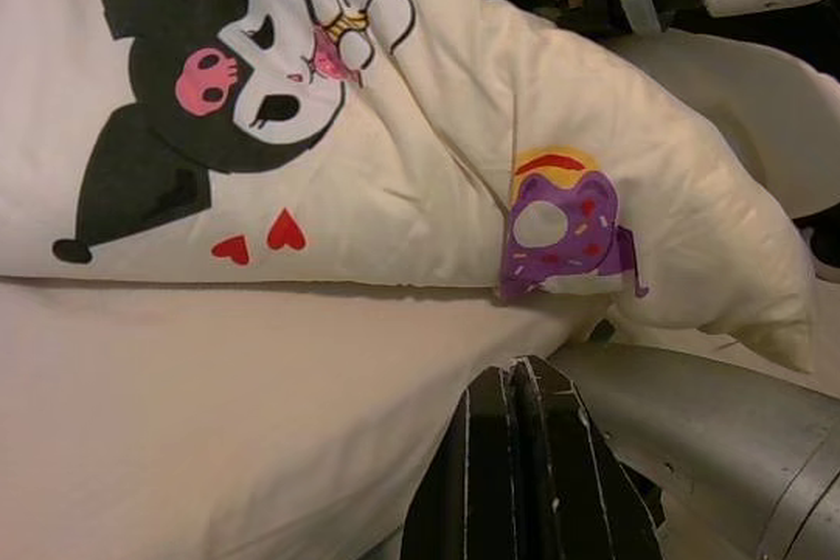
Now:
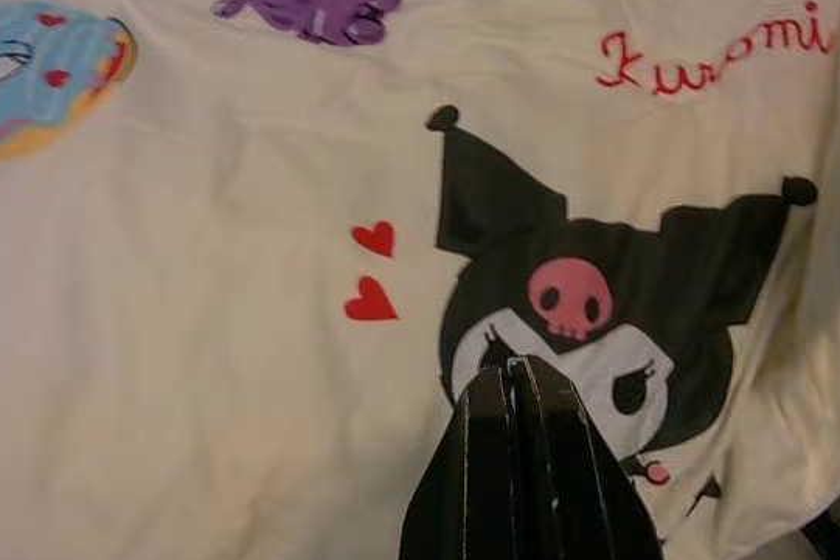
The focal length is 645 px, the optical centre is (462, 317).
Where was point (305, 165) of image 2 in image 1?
out of view
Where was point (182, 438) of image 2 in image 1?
out of view
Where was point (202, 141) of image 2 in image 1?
out of view
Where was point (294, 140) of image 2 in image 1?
out of view
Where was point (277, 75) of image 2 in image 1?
out of view
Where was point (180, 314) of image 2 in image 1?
out of view
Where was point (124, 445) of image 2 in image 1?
out of view
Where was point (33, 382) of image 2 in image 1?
out of view
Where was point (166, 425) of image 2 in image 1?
out of view
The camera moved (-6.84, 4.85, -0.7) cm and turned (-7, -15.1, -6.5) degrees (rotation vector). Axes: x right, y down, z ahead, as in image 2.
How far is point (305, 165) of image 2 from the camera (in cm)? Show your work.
Same point in image 1: out of view, so can't triangulate
Depth ≈ 34.3 cm
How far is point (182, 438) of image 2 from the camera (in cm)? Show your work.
Same point in image 1: out of view, so can't triangulate
Depth ≈ 30.1 cm
